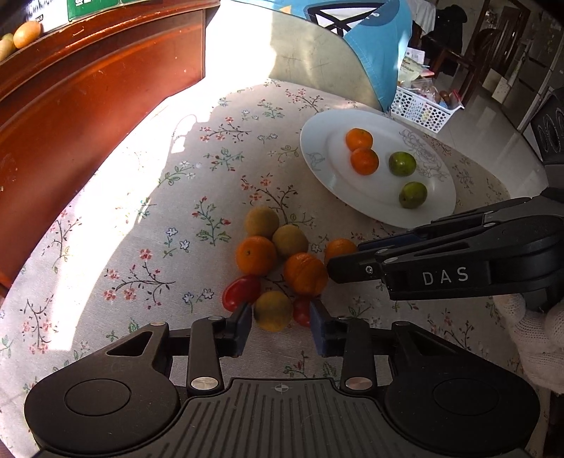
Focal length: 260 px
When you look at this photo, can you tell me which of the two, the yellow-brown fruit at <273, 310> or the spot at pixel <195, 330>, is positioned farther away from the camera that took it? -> the yellow-brown fruit at <273, 310>
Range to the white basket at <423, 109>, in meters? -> 1.010 m
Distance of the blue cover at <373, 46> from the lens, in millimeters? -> 282 mm
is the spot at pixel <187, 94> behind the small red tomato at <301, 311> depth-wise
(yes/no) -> yes
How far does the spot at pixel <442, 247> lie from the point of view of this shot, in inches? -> 3.9 in
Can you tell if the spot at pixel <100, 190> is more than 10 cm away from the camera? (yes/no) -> yes
